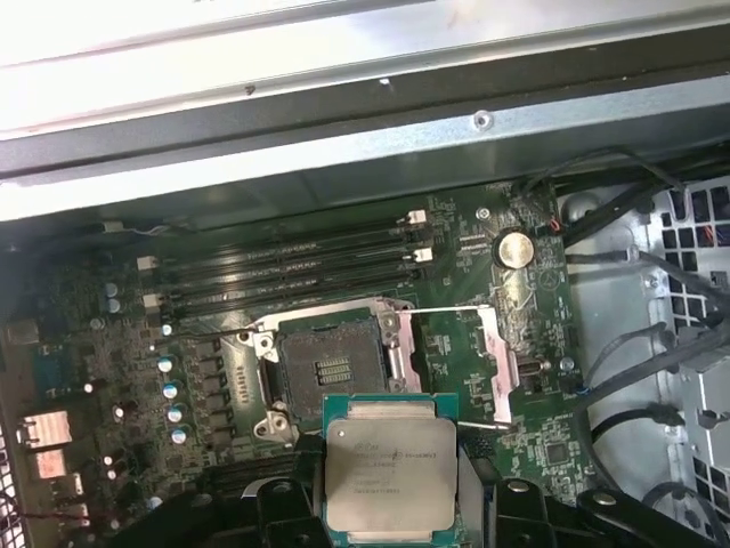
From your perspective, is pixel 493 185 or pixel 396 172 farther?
pixel 493 185

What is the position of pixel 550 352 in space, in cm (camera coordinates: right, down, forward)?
(11.0, 4.3, 26.6)

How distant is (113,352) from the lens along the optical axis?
0.853 ft

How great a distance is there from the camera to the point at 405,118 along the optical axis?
11.1 centimetres

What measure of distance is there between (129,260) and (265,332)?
8.9 centimetres

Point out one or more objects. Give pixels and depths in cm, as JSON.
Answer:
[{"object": "open socket", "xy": [330, 371], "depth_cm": 26.1}, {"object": "cpu", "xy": [390, 468], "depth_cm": 14.3}]

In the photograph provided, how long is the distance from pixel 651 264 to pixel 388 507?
232 mm

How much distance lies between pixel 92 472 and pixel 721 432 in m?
0.32

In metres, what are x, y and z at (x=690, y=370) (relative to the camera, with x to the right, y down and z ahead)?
(0.138, 0.038, 0.188)

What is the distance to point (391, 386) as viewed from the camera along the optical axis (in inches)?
10.24

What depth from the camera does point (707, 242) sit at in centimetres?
23.7

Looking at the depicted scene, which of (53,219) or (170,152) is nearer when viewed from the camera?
(170,152)

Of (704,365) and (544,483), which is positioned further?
(544,483)

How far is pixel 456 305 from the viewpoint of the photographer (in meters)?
0.26

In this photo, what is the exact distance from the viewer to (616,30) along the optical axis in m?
0.29

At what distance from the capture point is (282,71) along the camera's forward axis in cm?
28.5

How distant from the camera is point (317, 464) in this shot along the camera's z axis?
5.13 inches

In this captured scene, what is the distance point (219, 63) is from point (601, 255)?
268 millimetres
